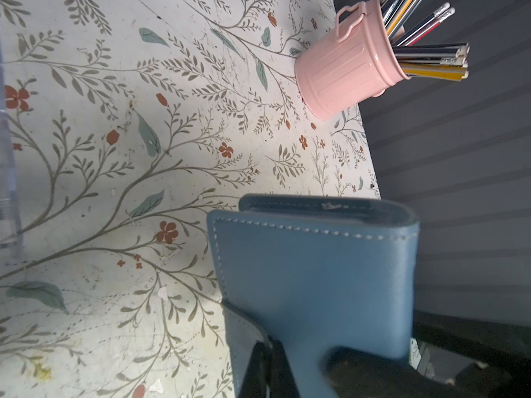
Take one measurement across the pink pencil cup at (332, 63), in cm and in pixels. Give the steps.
Actual span ≈ 11.2 cm
Opposite edges: (296, 80), (388, 39)
Span in the image = sqrt((388 - 296)^2 + (80 - 39)^2) = 101 px
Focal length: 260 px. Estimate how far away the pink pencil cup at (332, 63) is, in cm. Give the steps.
Distance = focal length * actual span / span in the image = 260 * 11.2 / 101 = 28.8 cm
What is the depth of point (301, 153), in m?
0.32
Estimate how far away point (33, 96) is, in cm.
14.4
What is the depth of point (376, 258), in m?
0.07
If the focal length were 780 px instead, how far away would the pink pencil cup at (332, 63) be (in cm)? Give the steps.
Distance = focal length * actual span / span in the image = 780 * 11.2 / 101 = 86.5 cm
